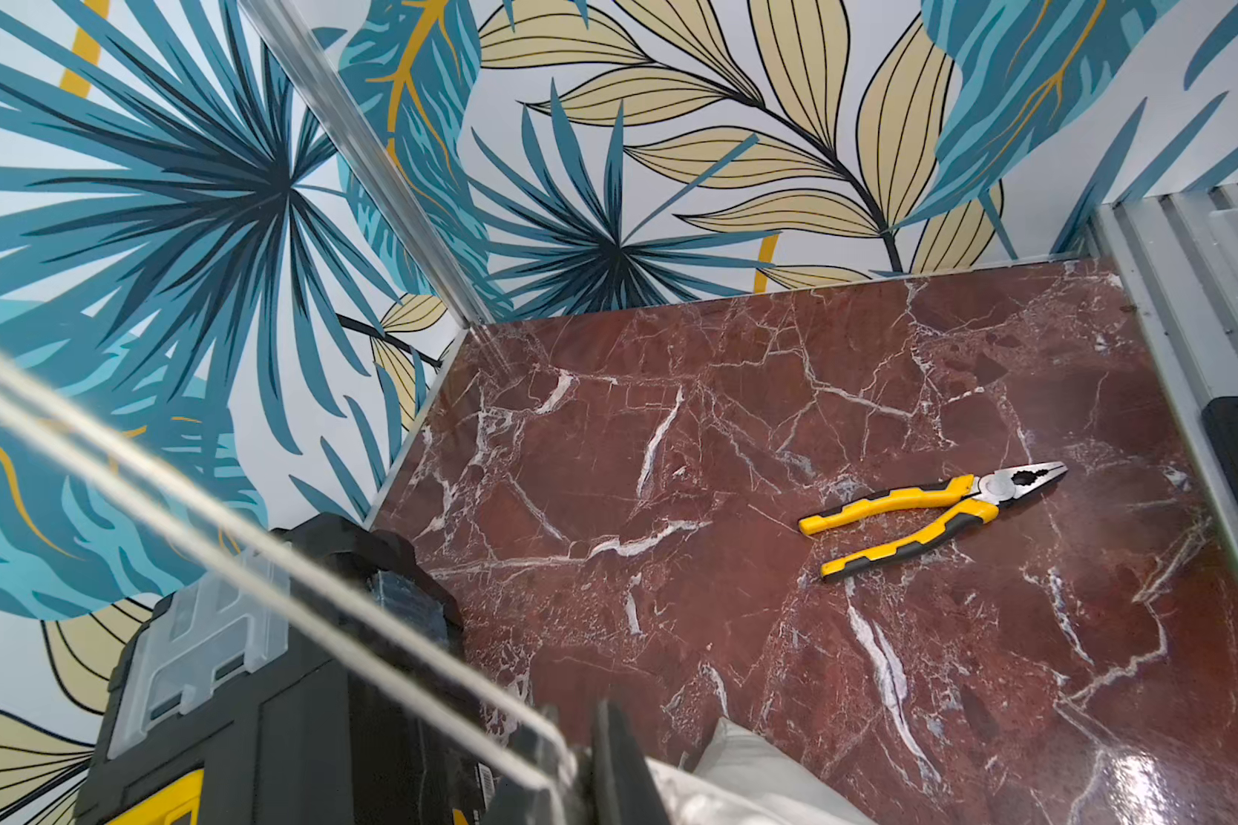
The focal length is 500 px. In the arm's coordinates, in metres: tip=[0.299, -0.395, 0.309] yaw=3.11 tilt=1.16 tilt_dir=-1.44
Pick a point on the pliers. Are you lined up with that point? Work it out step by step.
Pliers: at (977, 495)
Going straight down, the gripper lands at: (737, 817)
Gap right in the picture ~ 0.205 m
Gap up in the picture ~ 0.173 m
Picture right, in the arm's axes = (cos(yaw), sin(yaw)) = (cos(3.11), sin(3.11)) = (-1.000, 0.032)
Picture up, in the arm's axes = (-sin(yaw), cos(yaw)) = (-0.032, -1.000)
Move = gap right * picture right + gap up * picture up = 0.205 * (-1.000, 0.032) + 0.173 * (-0.032, -1.000) = (-0.211, -0.166) m
Goal = tip + move = (0.299, -0.395) + (-0.211, -0.166) = (0.088, -0.561) m
Distance to move = sqrt((-0.211)**2 + (-0.166)**2) = 0.268 m
Lined up (within 0.02 m)? 0.268 >= 0.02, so no
